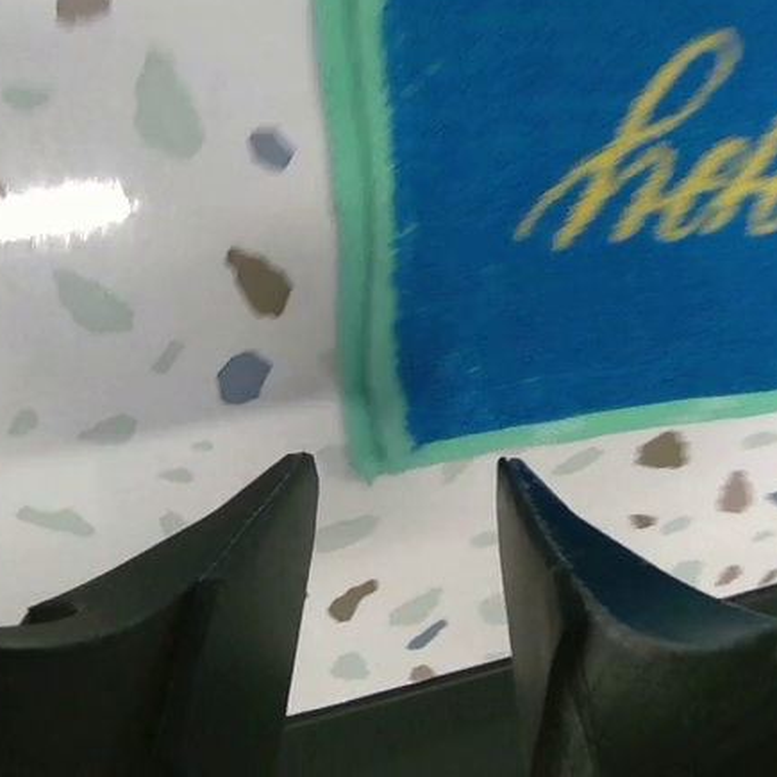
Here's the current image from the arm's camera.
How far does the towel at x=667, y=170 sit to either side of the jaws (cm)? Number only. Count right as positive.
6.3

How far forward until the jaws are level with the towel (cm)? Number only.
6.4

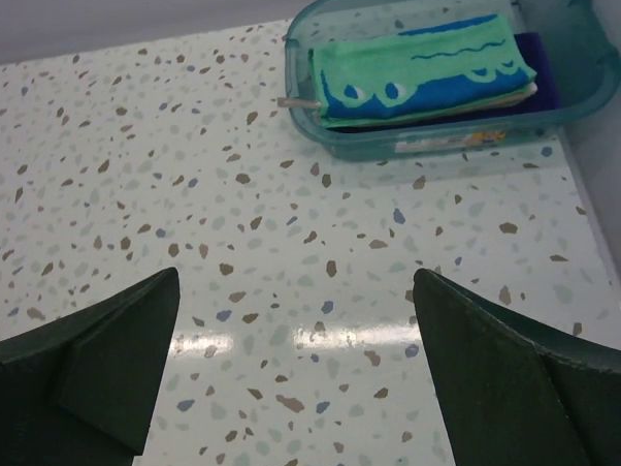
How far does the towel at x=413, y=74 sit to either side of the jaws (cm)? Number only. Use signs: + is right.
14.3

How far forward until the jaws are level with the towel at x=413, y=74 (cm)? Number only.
38.9

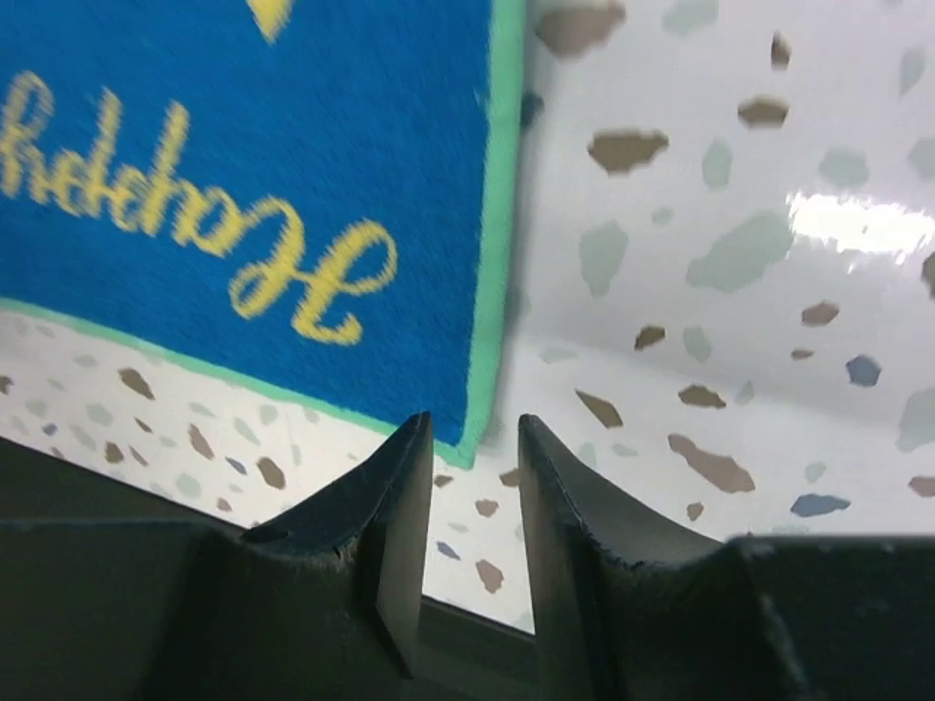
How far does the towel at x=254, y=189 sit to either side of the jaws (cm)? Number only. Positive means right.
-7.0

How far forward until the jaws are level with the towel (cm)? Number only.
7.5

